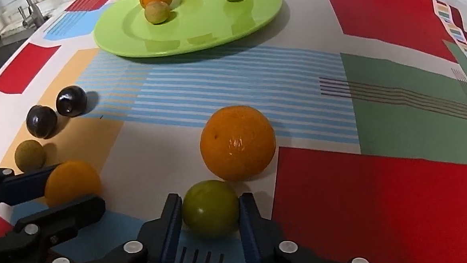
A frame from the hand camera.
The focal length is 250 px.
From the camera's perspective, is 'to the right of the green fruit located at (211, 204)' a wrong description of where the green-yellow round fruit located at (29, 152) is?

Yes

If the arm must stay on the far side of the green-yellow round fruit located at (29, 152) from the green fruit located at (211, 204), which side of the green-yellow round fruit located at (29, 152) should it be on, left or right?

Left

